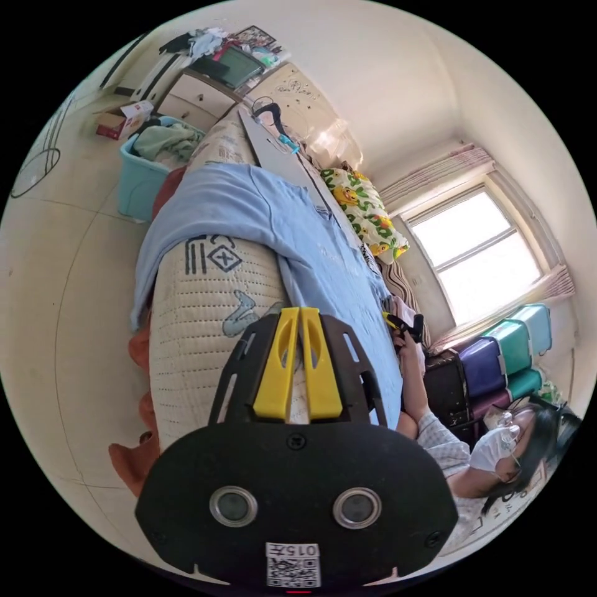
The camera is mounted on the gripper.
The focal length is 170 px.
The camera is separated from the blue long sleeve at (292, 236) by 290 millimeters.
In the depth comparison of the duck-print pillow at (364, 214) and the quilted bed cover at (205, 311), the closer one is the quilted bed cover.
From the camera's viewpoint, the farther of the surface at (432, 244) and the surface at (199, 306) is the surface at (432, 244).
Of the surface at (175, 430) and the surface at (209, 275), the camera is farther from the surface at (209, 275).
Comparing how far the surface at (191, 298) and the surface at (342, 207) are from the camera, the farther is the surface at (342, 207).
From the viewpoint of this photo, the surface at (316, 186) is 929 millimeters away.
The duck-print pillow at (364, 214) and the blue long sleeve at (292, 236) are 1454 millimeters apart.
